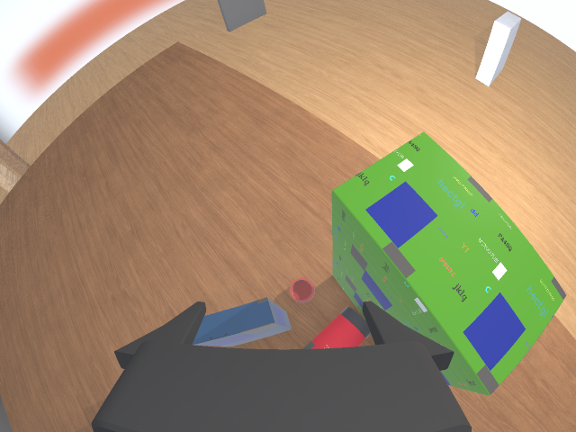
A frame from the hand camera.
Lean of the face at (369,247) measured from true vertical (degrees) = 0
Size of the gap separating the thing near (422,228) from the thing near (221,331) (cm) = 9
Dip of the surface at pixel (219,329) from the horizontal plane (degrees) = 0
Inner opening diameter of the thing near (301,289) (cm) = 3
